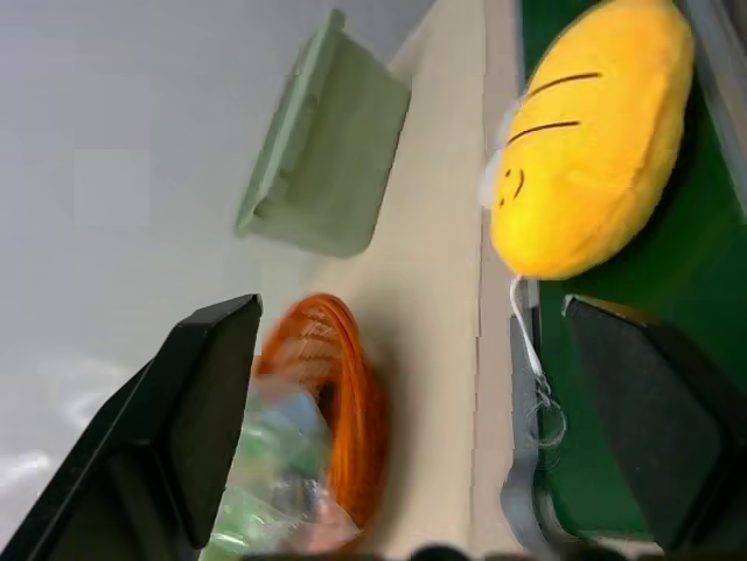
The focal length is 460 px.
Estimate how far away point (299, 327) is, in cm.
46.6
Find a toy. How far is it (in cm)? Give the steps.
Pixel: (595, 131)
Edge pixels: (518, 111), (673, 163)
Apparent size = √((673 - 518)² + (163 - 111)²) = 163 px
Real size ≈ 6.3 cm
Distance from the camera = focal length × real size / apparent size = 460 × 6.3 / 163 = 17.8 cm
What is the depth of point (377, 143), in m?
0.538
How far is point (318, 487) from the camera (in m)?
0.302
